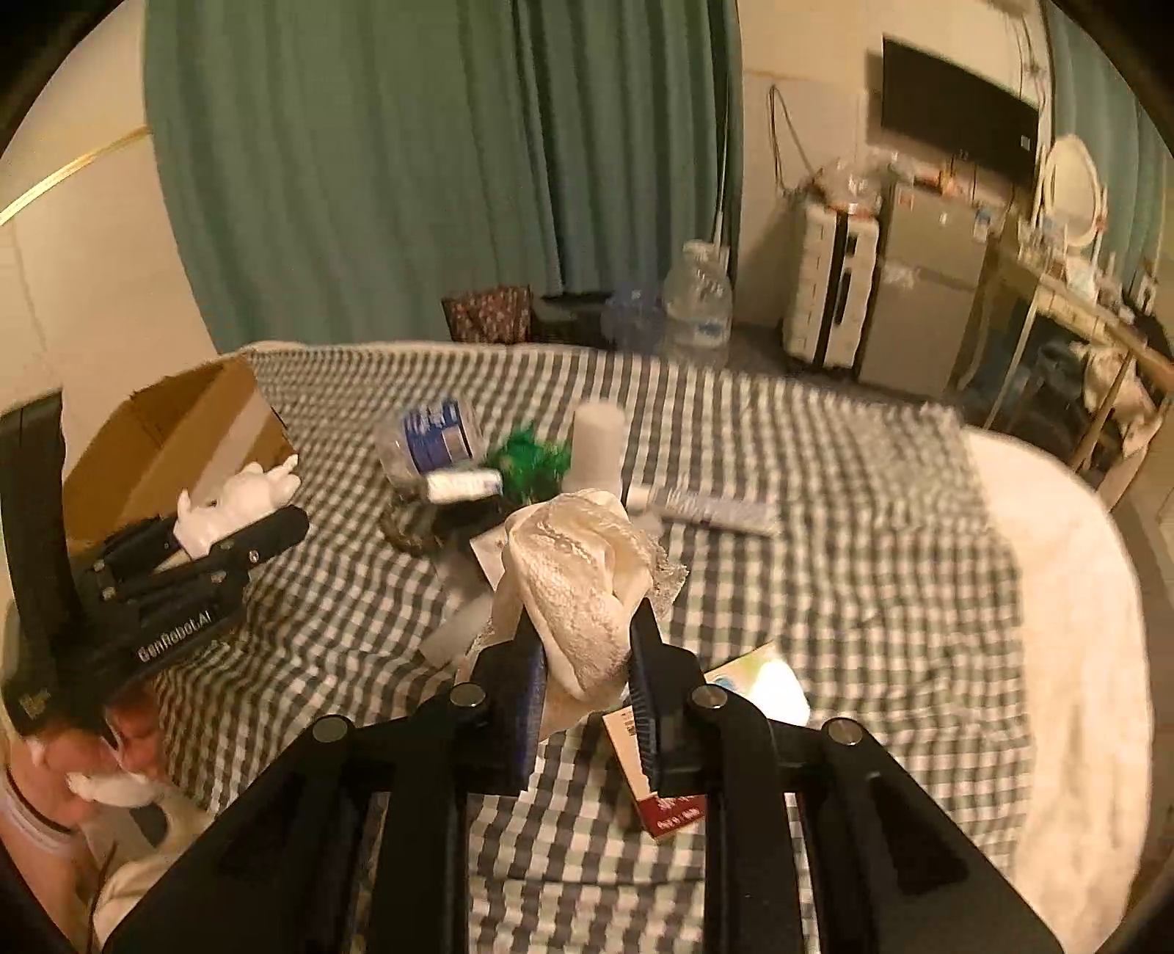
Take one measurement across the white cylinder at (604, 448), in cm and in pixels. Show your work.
True size ≈ 3.4 cm
Opposite edges: (571, 444), (624, 451)
Size in the image = √((624 − 571)² + (451 − 444)²) = 53 px
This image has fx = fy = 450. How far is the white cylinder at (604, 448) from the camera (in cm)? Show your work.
Depth = focal length × true size ÷ size in the image = 450 × 3.4 ÷ 53 = 28.9 cm
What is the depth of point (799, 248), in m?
1.267
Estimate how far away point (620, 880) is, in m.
0.173
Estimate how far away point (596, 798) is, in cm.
20.6
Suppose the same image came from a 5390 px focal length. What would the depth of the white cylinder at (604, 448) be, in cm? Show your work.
Depth = focal length × true size ÷ size in the image = 5390 × 3.4 ÷ 53 = 345.8 cm
